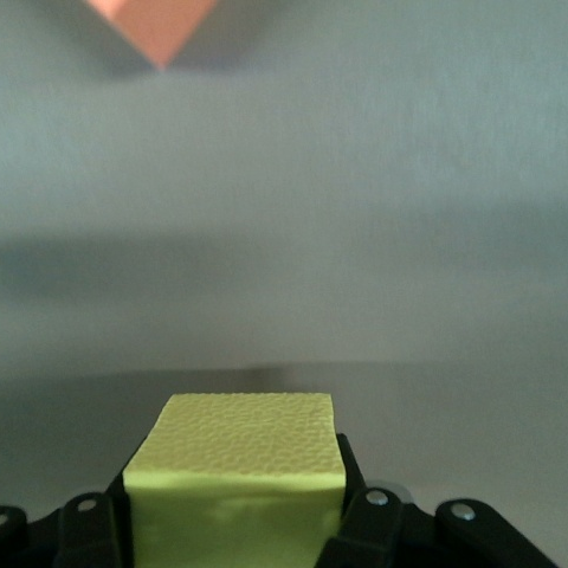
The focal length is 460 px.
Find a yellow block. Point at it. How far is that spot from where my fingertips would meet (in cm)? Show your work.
Where the fingertips would meet: at (246, 452), depth ≈ 16.4 cm
Yellow block: at (234, 478), depth ≈ 11.1 cm
Ahead = object depth − fingertip depth = 11.1 − 16.4 = -5.3 cm
Right of the fingertips ≈ 0.1 cm
Down from the fingertips ≈ -1.3 cm
Total distance = √(ahead² + right² + down²) = √((-5.3)² + 0.1² + (-1.3)²) = 5.5 cm
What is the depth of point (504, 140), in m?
0.200
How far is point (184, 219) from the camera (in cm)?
20.7
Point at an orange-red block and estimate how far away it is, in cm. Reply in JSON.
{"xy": [156, 26], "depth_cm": 16.5}
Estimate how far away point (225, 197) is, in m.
0.205
